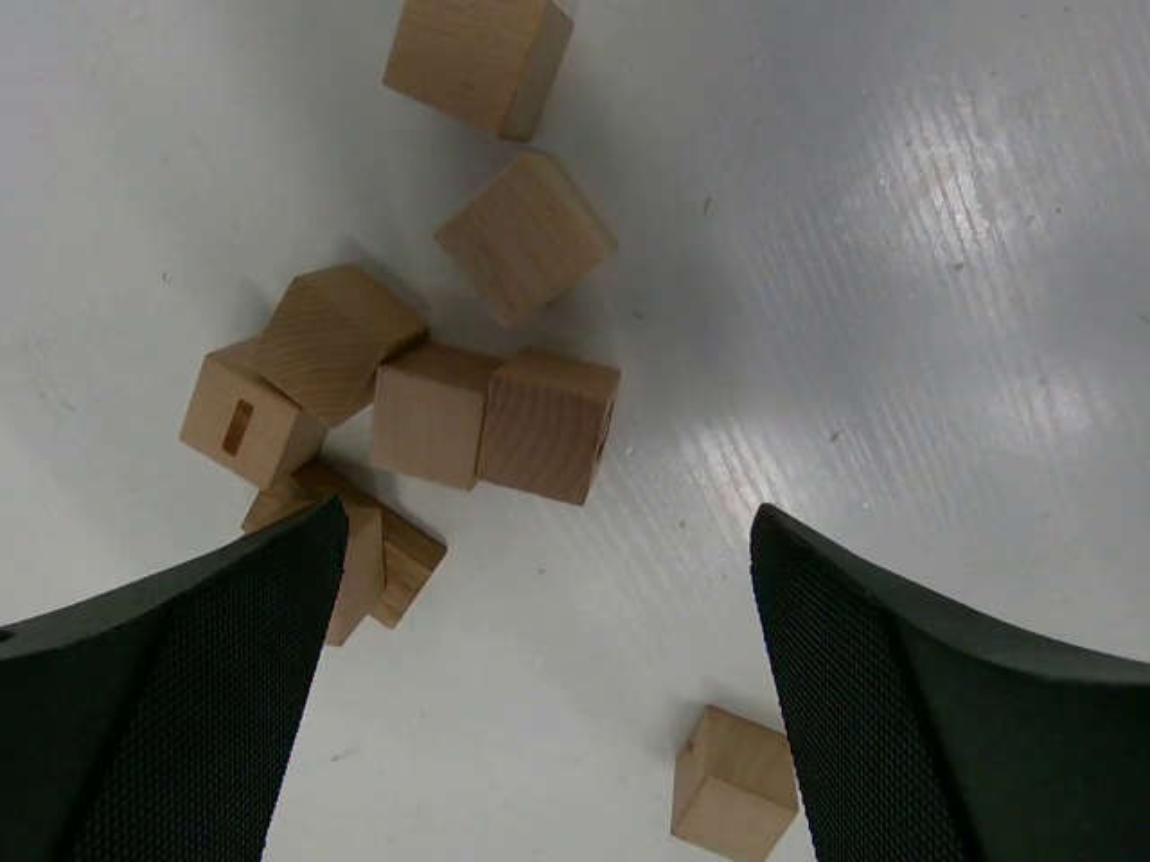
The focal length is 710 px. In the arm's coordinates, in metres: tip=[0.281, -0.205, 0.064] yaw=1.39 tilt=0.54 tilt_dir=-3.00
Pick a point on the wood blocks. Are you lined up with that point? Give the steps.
Wood blocks: pixel (487, 413)
Going straight down, the gripper lands at: (574, 460)
Gap right in the image: about -0.022 m
Gap up in the image: about 0.010 m
Image right, in the arm's axes = (cos(yaw), sin(yaw)) = (cos(1.39), sin(1.39)) = (0.180, 0.984)
Image up, in the arm's axes = (-sin(yaw), cos(yaw)) = (-0.984, 0.180)
Move = gap right * image right + gap up * image up = -0.022 * (0.180, 0.984) + 0.010 * (-0.984, 0.180) = (-0.014, -0.020) m
Target = tip + move = (0.281, -0.205) + (-0.014, -0.020) = (0.267, -0.225) m
Distance to move = sqrt((-0.014)^2 + (-0.020)^2) = 0.024 m
Lined up (within 0.02 m)? 0.024 >= 0.02, so no
